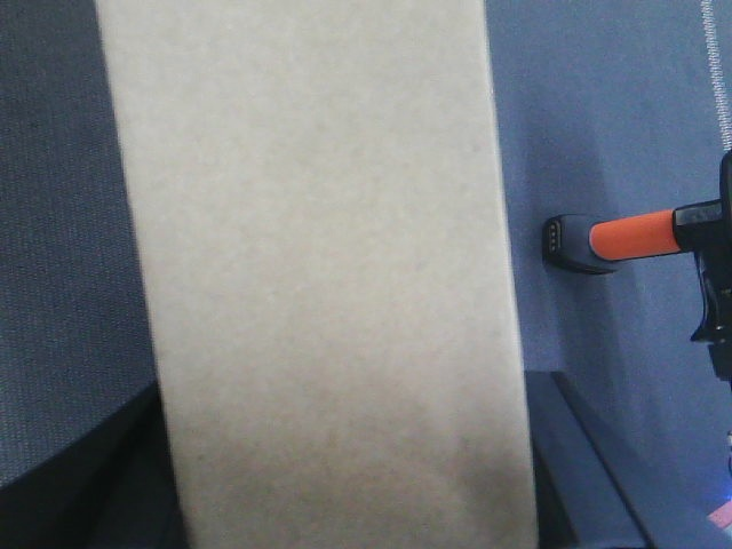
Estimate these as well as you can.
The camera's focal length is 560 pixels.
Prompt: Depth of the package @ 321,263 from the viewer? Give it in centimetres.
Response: roughly 7.4 cm

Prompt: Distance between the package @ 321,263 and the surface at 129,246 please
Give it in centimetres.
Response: roughly 24.7 cm

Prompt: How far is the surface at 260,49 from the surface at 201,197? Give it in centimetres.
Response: roughly 2.1 cm

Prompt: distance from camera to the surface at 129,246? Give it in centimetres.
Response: roughly 29.4 cm

